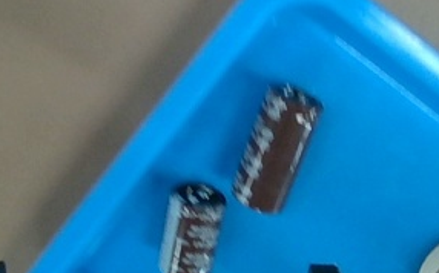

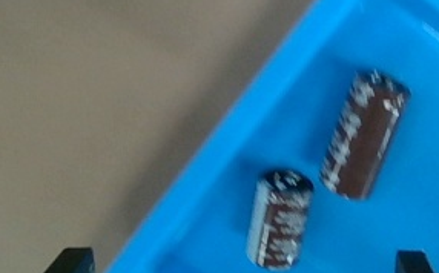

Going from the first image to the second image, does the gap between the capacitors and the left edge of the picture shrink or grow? grow
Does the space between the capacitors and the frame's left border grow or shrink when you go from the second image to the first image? shrink
